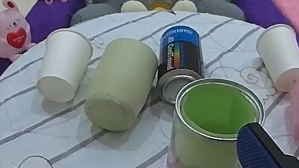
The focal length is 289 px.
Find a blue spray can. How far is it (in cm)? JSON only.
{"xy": [180, 57], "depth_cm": 35.8}
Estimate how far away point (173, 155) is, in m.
0.20
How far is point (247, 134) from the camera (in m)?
0.10
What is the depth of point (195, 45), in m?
0.39
